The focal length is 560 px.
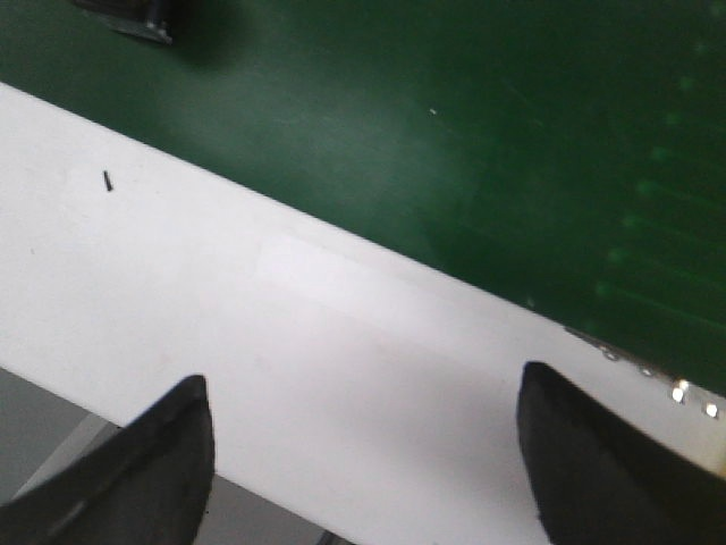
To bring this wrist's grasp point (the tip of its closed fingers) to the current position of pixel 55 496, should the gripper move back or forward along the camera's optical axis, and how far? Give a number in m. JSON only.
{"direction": "back", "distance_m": 0.044}

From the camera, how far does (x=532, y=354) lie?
1.005 ft

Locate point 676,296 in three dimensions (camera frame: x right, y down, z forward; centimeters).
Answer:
(12.9, 1.5, 23.0)

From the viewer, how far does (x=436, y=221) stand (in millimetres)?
242

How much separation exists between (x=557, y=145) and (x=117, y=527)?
21.4 centimetres

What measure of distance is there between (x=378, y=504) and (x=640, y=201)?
211 mm

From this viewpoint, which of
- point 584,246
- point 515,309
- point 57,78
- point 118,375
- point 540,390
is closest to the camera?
point 540,390

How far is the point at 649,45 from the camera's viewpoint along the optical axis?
229mm

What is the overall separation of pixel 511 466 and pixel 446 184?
6.54 inches

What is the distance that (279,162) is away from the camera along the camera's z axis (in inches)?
9.84

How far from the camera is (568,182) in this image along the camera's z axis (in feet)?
0.770

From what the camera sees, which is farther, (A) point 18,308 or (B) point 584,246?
(A) point 18,308

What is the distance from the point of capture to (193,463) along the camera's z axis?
0.102 meters

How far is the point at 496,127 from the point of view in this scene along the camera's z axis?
238mm

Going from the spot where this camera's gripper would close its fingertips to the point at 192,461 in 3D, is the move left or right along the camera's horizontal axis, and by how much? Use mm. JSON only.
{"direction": "left", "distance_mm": 33}

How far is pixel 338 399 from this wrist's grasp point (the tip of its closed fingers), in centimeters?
20.9

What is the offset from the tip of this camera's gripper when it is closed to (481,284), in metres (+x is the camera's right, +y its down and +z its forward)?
(0.049, -0.021, 0.123)

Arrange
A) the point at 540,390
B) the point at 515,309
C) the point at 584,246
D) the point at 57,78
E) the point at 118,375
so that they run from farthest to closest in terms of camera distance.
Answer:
the point at 118,375
the point at 515,309
the point at 57,78
the point at 584,246
the point at 540,390

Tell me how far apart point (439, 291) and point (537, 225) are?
0.088 metres

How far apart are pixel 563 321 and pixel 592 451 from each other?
6.32 inches

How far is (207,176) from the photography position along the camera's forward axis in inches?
12.94

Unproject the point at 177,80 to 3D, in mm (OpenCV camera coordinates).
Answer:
(-83, -81, 256)

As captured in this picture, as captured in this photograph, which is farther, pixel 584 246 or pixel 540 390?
pixel 584 246

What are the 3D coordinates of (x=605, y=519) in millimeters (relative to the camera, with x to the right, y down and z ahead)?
(35, 37, 81)

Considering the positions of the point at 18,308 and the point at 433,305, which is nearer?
the point at 433,305

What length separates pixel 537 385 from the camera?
0.103m

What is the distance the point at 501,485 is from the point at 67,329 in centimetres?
26.9
